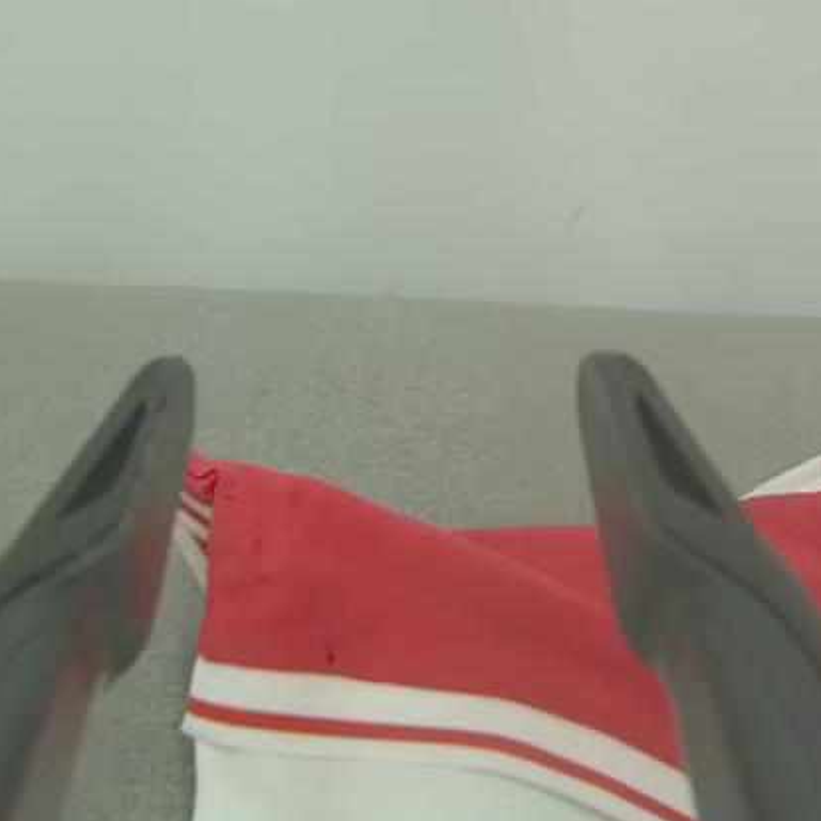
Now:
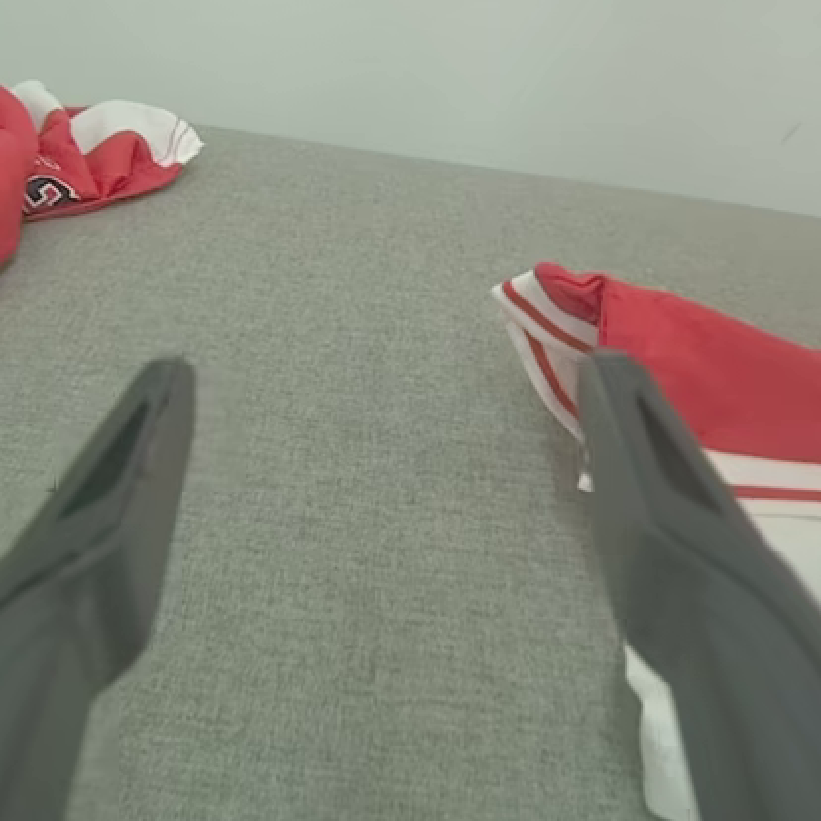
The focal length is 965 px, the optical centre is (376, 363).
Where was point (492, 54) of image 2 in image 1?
[252, 160]
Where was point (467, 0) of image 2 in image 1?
[217, 106]
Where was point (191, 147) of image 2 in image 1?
out of view
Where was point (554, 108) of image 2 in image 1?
[325, 209]
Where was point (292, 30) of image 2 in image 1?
[28, 151]
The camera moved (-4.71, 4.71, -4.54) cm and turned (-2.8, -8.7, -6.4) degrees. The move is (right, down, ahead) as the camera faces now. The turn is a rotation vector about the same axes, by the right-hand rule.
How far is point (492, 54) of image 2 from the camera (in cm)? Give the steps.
Match in image 1: (252, 160)
Lens distortion: small
Corrected for the turn = (252, 160) rotated by (2.8, 8.7, 6.4) degrees = (424, 107)
Parallax in x = 424 - 492 = -68 px
Pixels from centre = 424 - 376 = 48 px
Depth = (focal length * move right - pixels from centre * move ahead) / parallax = (965 * (-4.71) - 48 * (-4.54)) / (-68) = (-4545.15 - (-217.92)) / (-68) = -4327.23 / (-68) = 63.6 cm
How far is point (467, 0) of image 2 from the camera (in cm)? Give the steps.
Match in image 1: (217, 106)
Lens distortion: small
Corrected for the turn = (217, 106) rotated by (2.8, 8.7, 6.4) degrees = (396, 50)
Parallax in x = 396 - 467 = -71 px
Pixels from centre = 396 - 376 = 20 px
Depth = (focal length * move right - pixels from centre * move ahead) / parallax = (965 * (-4.71) - 20 * (-4.54)) / (-71) = (-4545.15 - (-90.8)) / (-71) = -4454.35 / (-71) = 62.7 cm
